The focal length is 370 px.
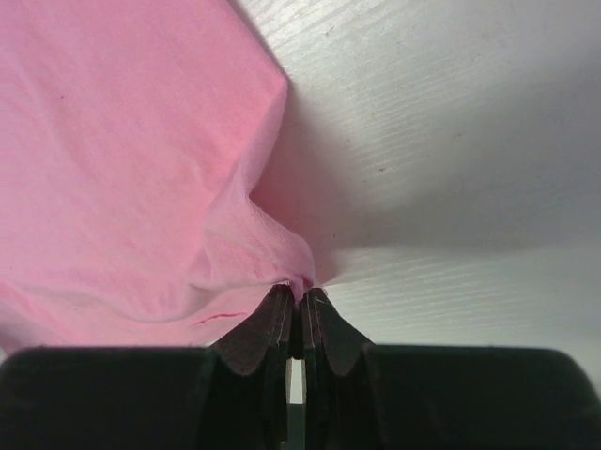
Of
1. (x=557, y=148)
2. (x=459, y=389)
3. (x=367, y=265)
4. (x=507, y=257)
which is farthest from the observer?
(x=367, y=265)

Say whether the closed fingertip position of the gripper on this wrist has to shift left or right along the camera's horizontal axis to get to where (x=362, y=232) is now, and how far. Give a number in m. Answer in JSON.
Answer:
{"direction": "right", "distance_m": 0.030}

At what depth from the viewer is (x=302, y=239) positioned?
170mm

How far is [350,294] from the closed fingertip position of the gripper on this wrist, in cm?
4.5

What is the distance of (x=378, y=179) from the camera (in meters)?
0.142

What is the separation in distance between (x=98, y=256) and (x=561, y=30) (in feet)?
0.843

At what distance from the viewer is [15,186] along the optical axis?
0.777ft

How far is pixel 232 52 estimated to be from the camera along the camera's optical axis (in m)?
0.133

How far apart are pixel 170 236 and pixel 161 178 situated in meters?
0.036

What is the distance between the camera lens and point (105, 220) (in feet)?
0.717

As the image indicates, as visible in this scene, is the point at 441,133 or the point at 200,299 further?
the point at 200,299

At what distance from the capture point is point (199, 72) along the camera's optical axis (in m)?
0.141

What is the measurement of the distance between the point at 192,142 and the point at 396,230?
94 millimetres

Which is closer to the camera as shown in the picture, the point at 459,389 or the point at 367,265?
the point at 459,389

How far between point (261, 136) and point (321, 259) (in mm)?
64

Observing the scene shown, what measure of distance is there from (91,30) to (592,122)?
18.2 centimetres

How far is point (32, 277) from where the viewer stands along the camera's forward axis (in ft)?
0.955

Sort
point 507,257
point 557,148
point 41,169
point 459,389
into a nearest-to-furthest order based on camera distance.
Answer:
point 459,389
point 557,148
point 507,257
point 41,169

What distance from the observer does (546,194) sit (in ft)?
0.402

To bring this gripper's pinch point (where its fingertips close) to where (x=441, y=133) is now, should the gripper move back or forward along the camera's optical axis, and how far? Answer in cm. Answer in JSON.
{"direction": "back", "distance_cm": 2.5}

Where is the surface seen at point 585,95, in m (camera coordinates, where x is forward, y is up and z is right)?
(0.104, 0.037, 0.082)

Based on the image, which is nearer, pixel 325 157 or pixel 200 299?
pixel 325 157

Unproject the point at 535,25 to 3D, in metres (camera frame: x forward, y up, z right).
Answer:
(0.100, 0.054, 0.065)

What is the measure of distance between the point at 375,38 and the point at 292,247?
91 mm

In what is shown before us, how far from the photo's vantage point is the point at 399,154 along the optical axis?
0.134 metres

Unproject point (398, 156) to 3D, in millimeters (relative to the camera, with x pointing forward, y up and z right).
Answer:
(134, 25, 36)

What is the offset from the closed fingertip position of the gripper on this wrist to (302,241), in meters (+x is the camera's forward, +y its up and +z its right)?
(0.020, 0.011, 0.005)
